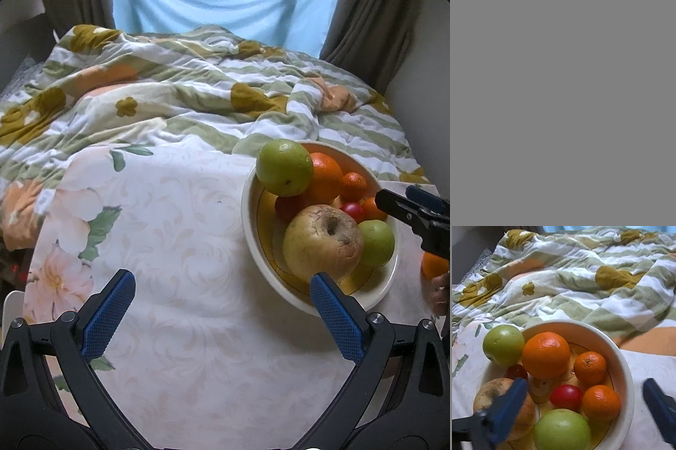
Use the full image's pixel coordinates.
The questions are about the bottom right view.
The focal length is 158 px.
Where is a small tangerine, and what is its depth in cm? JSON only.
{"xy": [590, 367], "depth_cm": 15.6}
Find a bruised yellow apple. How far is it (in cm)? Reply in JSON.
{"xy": [486, 393], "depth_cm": 13.5}
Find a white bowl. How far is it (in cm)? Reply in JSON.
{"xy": [624, 367], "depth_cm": 14.6}
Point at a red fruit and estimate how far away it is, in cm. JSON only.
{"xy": [566, 397], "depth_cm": 15.0}
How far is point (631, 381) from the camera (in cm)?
13.7
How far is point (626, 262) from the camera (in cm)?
62.0
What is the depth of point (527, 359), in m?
0.169
